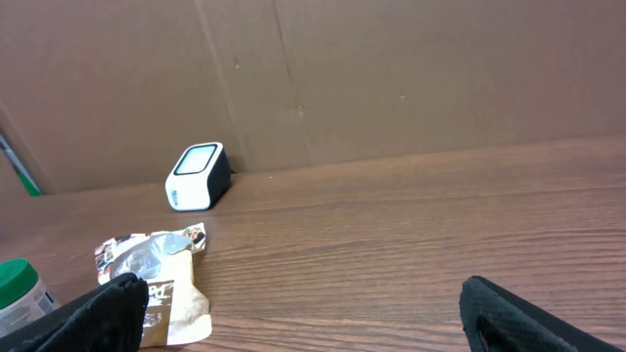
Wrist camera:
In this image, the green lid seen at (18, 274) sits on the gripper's left.
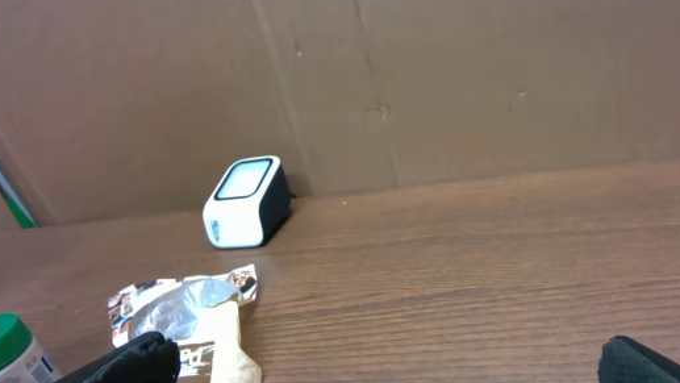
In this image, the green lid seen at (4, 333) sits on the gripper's left.
